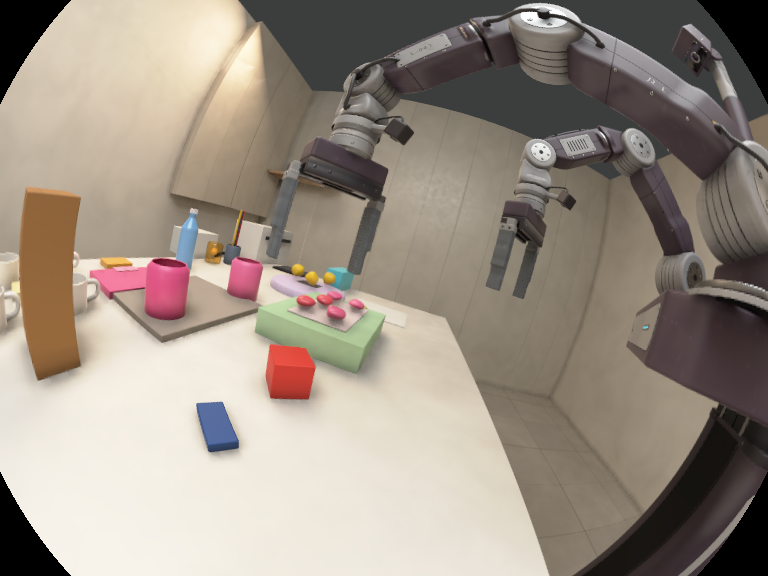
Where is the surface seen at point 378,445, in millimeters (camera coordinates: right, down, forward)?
(-7, 206, 293)

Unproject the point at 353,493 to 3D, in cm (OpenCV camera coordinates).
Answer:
(-3.1, 21.1, 20.3)

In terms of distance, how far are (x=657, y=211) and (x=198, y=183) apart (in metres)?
2.35

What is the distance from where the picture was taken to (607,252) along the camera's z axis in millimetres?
1957

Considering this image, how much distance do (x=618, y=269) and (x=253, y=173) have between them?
3.62 meters

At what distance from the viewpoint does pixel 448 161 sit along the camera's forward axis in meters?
2.24

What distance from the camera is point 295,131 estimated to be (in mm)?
2377

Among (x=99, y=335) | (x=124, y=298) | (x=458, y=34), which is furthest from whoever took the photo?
(x=124, y=298)

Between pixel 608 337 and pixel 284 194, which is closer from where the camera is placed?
pixel 284 194

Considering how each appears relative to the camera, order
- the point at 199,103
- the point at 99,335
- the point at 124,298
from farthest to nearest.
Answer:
the point at 199,103 > the point at 124,298 > the point at 99,335

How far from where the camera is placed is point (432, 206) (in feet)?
7.57

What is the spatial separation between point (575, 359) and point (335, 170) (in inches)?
113.95

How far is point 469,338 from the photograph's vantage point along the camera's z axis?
7.785 ft

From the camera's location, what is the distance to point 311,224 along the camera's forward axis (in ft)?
8.14

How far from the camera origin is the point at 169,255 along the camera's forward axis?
59.11 inches

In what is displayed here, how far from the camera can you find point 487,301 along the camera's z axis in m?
2.32

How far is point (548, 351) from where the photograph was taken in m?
2.27

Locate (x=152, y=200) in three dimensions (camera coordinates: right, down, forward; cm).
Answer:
(-160.0, -60.5, 118.5)

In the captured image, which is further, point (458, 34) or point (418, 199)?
point (418, 199)

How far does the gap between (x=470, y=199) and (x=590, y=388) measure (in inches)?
84.75

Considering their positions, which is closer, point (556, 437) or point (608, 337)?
point (556, 437)

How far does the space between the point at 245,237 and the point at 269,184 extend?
144.4cm

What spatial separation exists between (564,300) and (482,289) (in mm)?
947
